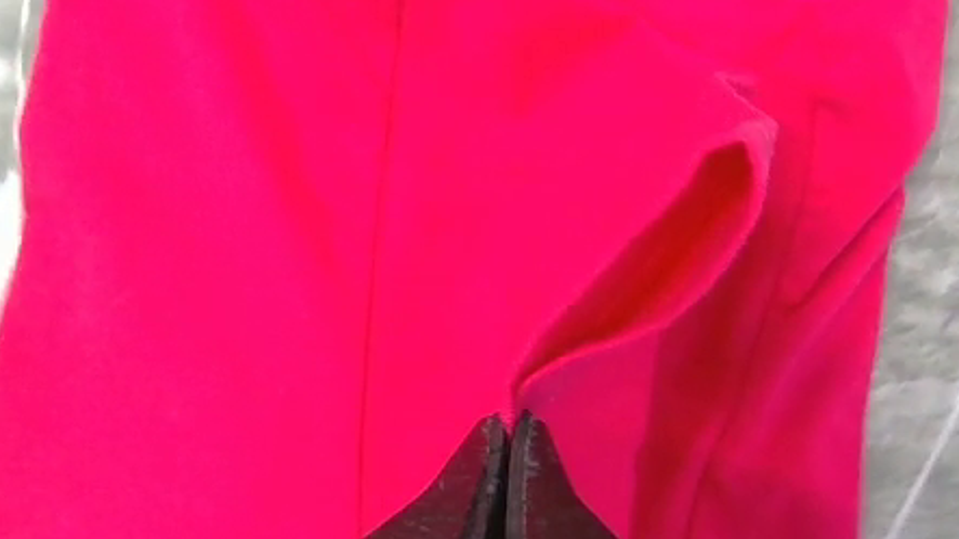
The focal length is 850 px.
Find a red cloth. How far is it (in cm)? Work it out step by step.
Pixel: (401, 133)
Edges: (25, 198), (902, 204)
Span in pixels = √((902 − 25)² + (204 − 198)²) = 877 px
Actual span ≈ 23.5 cm
Distance = focal length × actual span ÷ span in pixels = 850 × 23.5 ÷ 877 = 22.8 cm
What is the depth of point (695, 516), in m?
0.225
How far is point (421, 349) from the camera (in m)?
0.225
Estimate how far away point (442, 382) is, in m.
0.224
